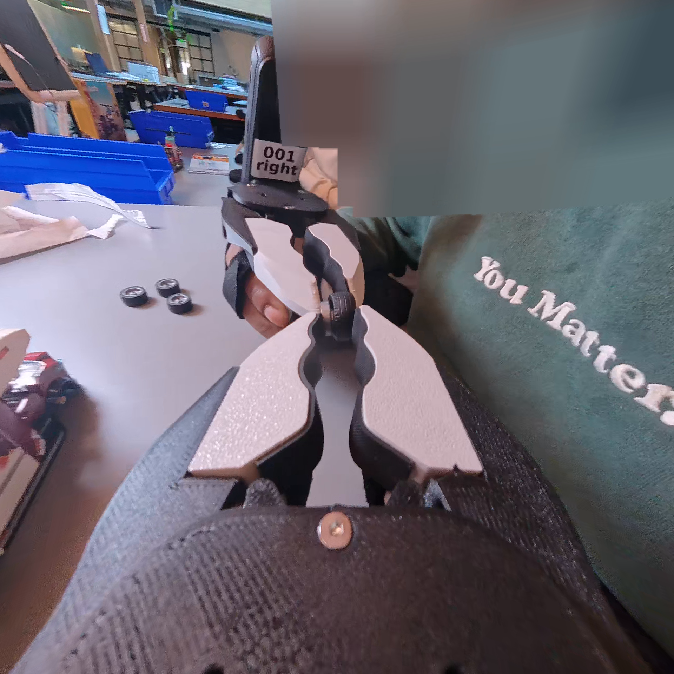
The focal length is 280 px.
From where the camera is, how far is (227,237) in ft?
0.587

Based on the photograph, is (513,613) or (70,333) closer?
(513,613)

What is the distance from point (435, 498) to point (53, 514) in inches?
8.33

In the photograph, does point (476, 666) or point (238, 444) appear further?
point (238, 444)

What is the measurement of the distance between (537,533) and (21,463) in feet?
0.769

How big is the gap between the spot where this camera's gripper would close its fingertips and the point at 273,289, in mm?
41

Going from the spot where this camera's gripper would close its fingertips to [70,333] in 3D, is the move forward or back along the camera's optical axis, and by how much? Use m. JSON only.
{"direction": "forward", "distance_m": 0.118}

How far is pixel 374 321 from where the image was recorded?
11.7 cm

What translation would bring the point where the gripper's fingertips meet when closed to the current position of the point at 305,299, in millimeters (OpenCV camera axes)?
(-16, -10, 3)

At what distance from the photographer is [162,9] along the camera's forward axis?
14.838 ft

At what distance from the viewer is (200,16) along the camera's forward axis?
180.67 inches

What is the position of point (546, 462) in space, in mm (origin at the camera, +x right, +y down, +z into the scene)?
(118, 71, 160)

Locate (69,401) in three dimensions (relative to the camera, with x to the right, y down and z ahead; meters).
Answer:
(-0.198, 0.048, 0.209)

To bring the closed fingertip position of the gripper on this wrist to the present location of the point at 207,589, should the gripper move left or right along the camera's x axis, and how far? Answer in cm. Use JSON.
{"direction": "left", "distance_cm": 1.9}

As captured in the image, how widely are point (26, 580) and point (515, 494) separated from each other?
0.217 metres

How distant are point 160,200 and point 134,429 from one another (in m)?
0.531

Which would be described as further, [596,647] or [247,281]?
[247,281]

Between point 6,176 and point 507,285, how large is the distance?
76.9cm

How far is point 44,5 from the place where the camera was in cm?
409.1

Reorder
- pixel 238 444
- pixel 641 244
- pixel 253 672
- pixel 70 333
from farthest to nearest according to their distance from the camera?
pixel 70 333 > pixel 641 244 > pixel 238 444 > pixel 253 672

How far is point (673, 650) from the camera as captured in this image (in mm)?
120

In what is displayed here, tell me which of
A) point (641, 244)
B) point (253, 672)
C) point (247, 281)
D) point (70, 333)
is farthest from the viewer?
point (70, 333)

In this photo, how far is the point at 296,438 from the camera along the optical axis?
0.070 meters

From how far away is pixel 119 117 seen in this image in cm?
110.2

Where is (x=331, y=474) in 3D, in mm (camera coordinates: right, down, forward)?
(-3, 93, 192)

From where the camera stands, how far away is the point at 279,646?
3.8 centimetres

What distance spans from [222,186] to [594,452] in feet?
3.186
